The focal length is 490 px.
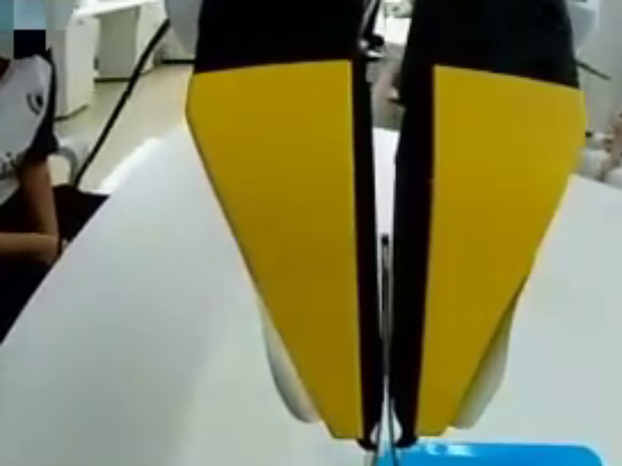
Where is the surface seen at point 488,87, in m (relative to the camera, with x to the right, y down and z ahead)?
(0.021, -0.019, 0.057)

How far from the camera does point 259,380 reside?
298 millimetres

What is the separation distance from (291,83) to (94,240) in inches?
16.41

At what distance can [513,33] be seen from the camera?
0.193 feet

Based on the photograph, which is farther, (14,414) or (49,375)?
(49,375)

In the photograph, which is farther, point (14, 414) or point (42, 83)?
point (42, 83)

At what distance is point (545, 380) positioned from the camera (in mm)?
322

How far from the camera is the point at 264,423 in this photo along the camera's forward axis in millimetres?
268

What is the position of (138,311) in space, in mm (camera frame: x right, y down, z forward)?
(-130, 53, 345)

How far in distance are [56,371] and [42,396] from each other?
23mm

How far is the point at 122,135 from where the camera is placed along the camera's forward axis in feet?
9.023

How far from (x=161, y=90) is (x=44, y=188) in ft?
10.170

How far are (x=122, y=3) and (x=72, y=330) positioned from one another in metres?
4.096

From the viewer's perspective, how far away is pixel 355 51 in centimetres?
6.0

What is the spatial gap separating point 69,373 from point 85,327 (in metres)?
0.045

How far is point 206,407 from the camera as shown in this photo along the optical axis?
27.4cm

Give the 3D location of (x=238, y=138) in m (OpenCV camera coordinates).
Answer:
(-0.009, -0.012, 0.058)

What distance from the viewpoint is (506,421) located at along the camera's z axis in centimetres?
28.3

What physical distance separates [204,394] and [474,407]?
0.835 feet

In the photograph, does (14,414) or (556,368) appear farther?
(556,368)

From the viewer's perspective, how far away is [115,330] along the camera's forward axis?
32.6 cm

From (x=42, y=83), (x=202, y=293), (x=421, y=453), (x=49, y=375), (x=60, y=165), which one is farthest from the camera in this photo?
(x=60, y=165)

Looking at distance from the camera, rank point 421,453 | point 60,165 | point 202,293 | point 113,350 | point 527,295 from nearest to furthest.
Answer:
point 421,453 < point 113,350 < point 202,293 < point 527,295 < point 60,165
